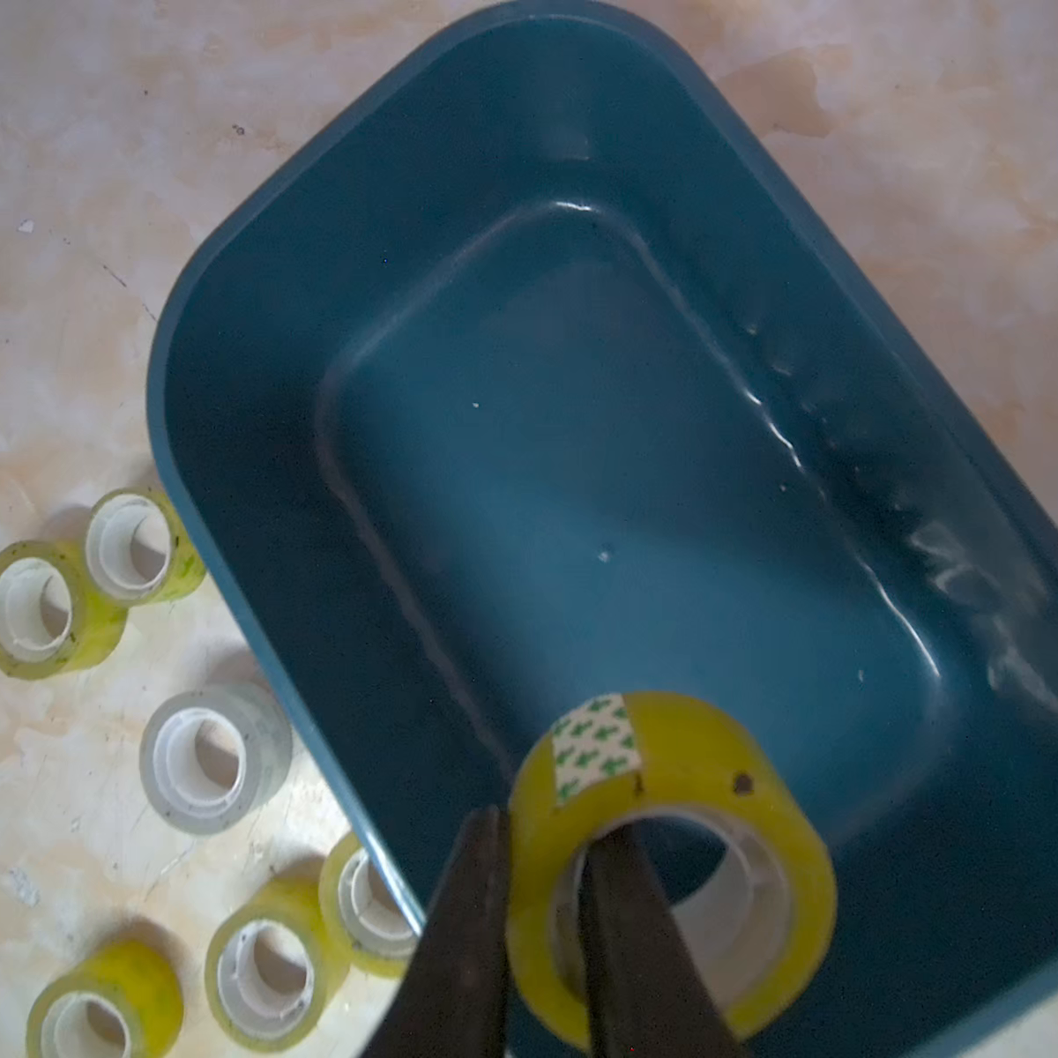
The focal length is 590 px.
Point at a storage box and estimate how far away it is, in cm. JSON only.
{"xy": [238, 413], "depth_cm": 17.7}
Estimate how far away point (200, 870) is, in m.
0.223
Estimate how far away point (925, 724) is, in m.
0.186
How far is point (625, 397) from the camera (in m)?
0.204
